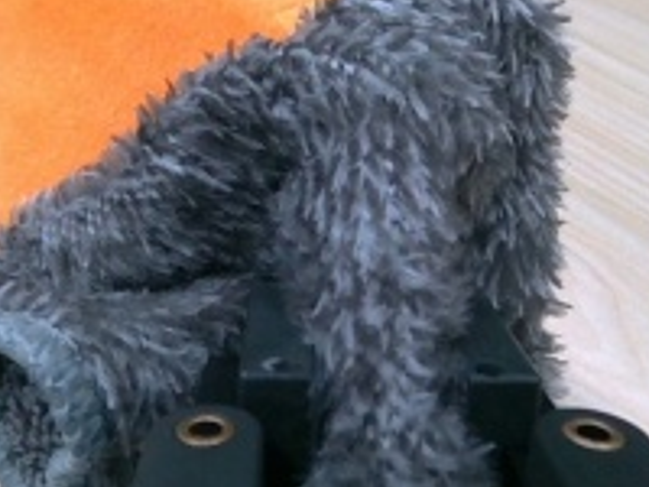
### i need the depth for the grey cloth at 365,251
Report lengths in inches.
Roughly 3.1 inches.

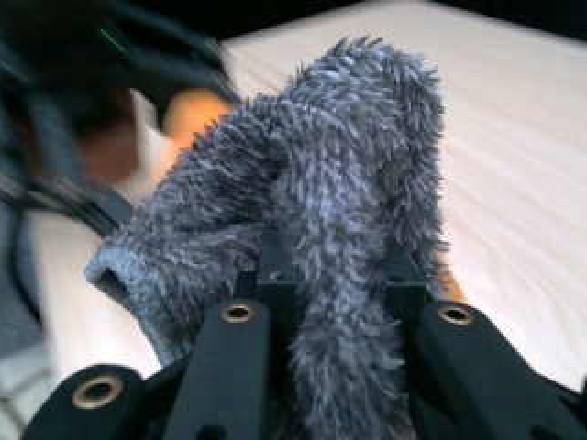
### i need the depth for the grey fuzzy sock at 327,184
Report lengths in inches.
Roughly 3.1 inches.

